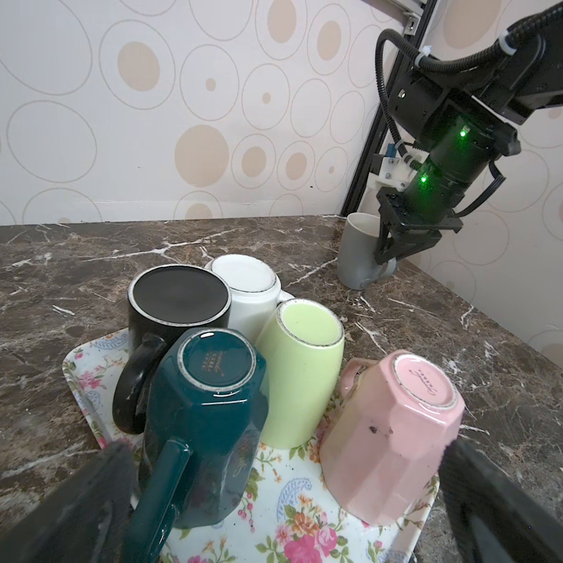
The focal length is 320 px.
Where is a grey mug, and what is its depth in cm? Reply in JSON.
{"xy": [358, 249], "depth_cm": 48.9}
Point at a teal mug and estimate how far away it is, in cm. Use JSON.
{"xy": [204, 414], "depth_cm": 16.9}
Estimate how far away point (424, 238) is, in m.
0.395
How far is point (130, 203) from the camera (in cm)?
55.0
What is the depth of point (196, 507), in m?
0.201
